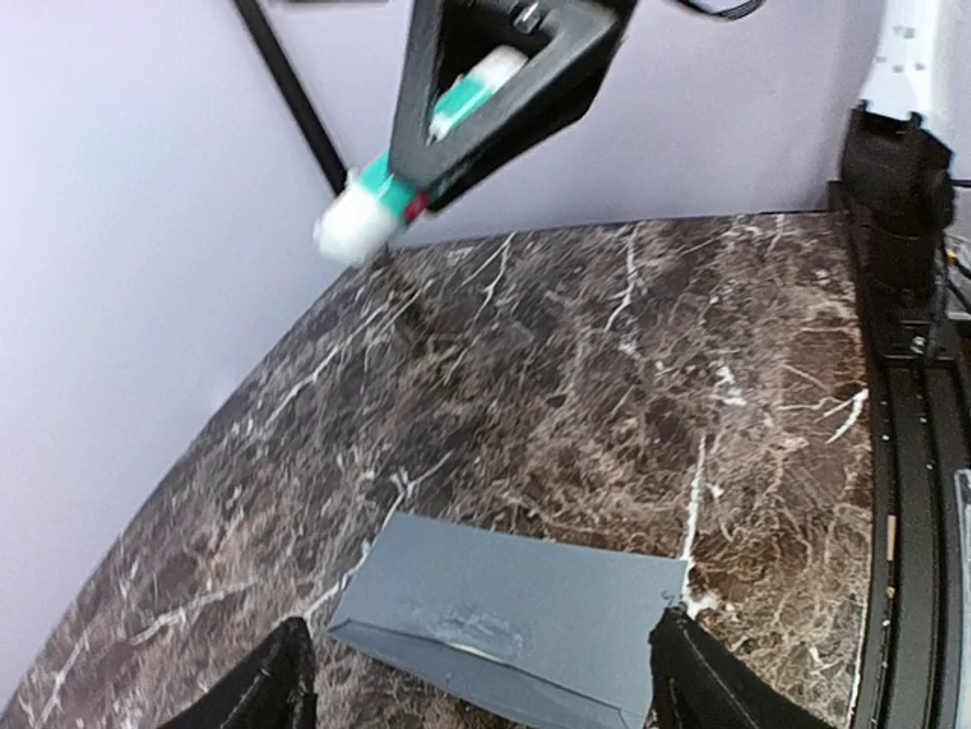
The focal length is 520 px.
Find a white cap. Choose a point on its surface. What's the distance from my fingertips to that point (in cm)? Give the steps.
Where the fingertips would meet: at (485, 643), depth ≈ 9.2 cm
White cap: at (355, 227), depth ≈ 14.9 cm
Forward = object depth - fingertip depth = 14.9 - 9.2 = 5.7 cm
Right of the fingertips ≈ -3.7 cm
Down from the fingertips ≈ -9.6 cm
Straight-line distance = √(forward² + right² + down²) = √(5.7² + (-3.7)² + (-9.6)²) = 11.8 cm
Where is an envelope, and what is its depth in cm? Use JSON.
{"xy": [531, 629], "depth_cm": 27.4}
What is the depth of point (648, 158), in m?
0.59
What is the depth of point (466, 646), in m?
0.28
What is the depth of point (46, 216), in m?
0.46
